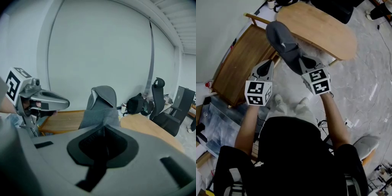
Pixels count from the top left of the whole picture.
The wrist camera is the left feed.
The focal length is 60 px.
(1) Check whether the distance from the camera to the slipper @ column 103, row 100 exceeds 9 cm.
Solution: yes
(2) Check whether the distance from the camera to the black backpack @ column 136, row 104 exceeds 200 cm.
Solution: no
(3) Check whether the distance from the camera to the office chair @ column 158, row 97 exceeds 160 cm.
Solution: no
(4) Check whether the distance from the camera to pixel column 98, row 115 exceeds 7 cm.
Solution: yes
